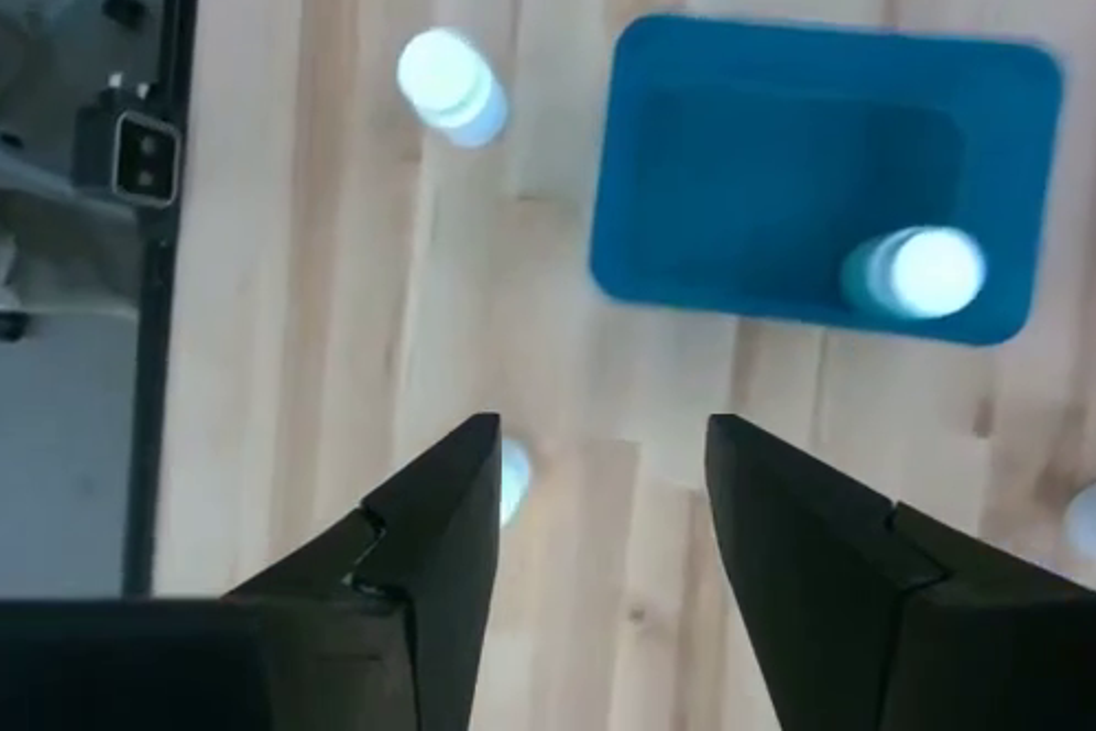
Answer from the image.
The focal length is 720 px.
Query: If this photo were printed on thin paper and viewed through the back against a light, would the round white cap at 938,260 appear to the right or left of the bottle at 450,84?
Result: left
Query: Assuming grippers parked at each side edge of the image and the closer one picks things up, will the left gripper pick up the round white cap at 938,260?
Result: no
